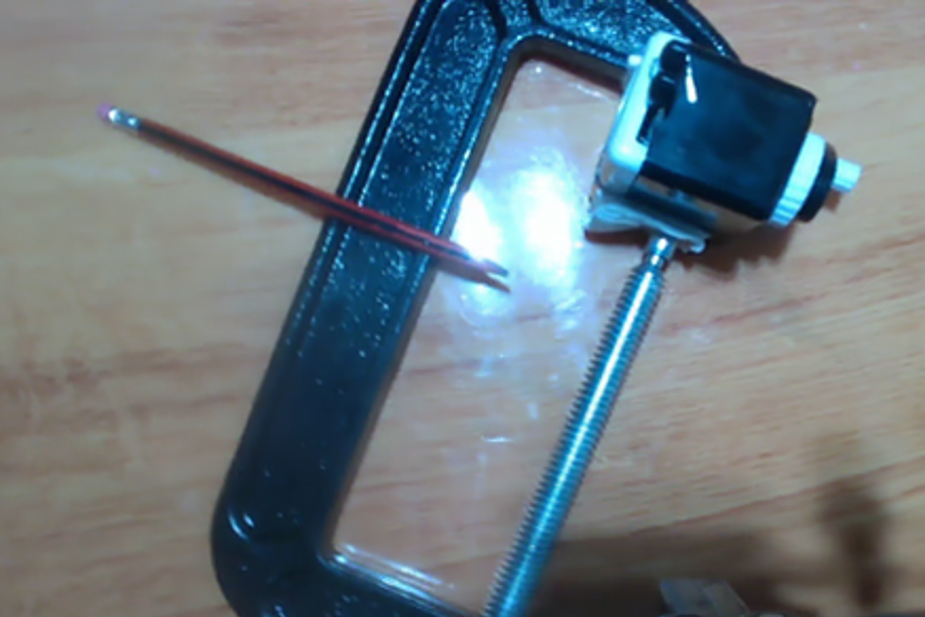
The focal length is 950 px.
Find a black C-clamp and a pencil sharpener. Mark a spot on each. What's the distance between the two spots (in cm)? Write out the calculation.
Black C-clamp: at (328, 609), depth ~ 37.7 cm
Pencil sharpener: at (716, 165), depth ~ 30.5 cm
Difference across the image ~ 21.1 cm
Depth difference = 37.7 - 30.5 = 7.2 cm
Distance = sqrt(difference across the image**2 + depth difference**2) = sqrt(21.1**2 + 7.2**2) = 22.3 cm
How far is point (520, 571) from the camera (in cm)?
37.0
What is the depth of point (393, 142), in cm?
37.5
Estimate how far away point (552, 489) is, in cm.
36.9
